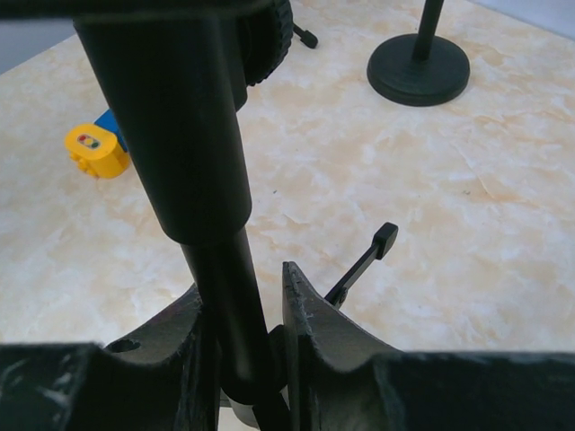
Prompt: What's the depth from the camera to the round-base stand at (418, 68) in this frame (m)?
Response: 0.428 m, roughly.

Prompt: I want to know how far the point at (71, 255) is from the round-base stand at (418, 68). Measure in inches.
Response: The distance is about 15.9 in.

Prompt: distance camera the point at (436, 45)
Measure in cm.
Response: Estimated at 44.6 cm.

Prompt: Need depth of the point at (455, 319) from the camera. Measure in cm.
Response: About 30.2 cm from the camera.

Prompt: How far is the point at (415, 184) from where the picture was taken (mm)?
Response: 370 mm.

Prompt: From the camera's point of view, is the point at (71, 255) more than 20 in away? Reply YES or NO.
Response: NO.

